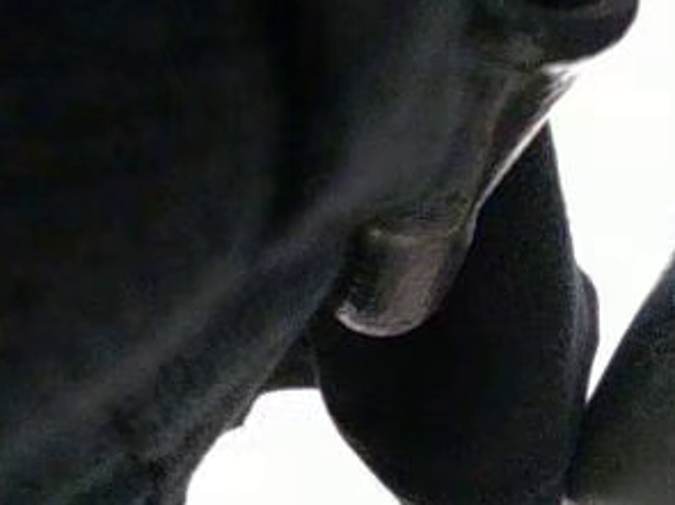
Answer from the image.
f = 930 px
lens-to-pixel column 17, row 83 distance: 5.2 cm
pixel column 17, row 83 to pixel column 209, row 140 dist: 1.4 cm
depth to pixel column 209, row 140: 6.3 cm
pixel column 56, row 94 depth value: 5.4 cm
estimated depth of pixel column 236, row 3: 6.2 cm
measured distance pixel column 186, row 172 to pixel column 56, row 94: 1.1 cm
